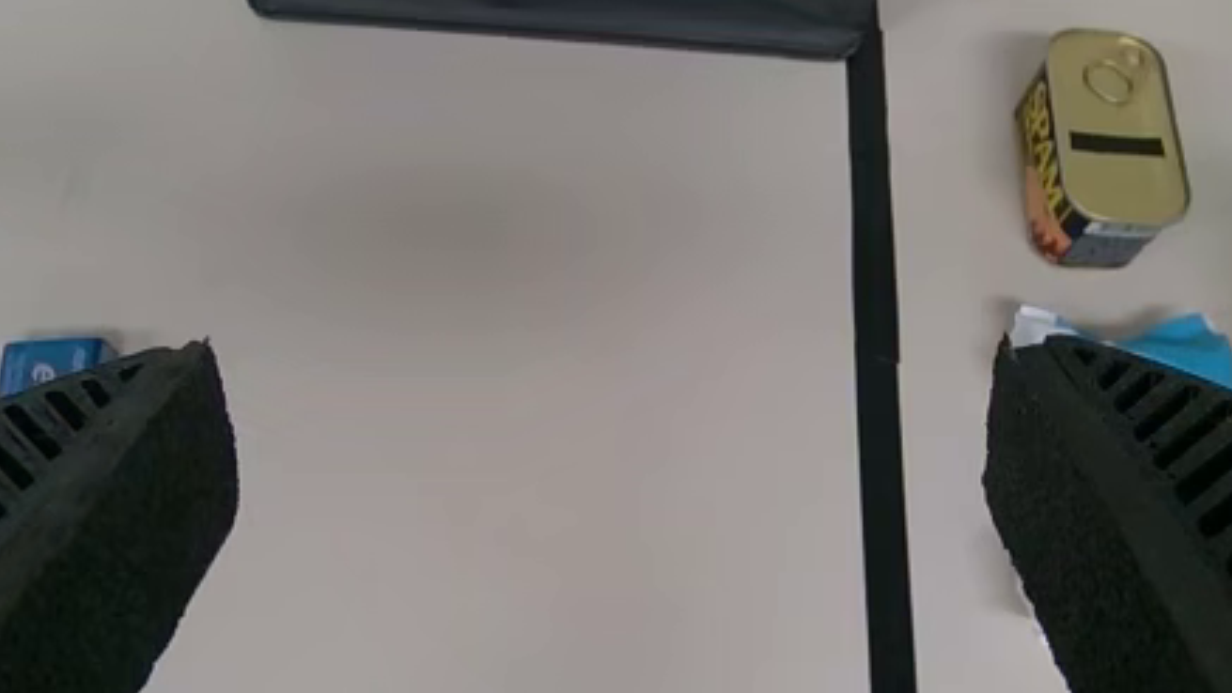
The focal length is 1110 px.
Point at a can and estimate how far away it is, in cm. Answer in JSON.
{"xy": [1098, 119], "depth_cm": 48.2}
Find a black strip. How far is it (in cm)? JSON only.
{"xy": [866, 83], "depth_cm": 53.5}
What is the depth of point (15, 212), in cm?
47.5
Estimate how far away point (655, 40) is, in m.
0.53
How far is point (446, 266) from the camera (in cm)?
47.8
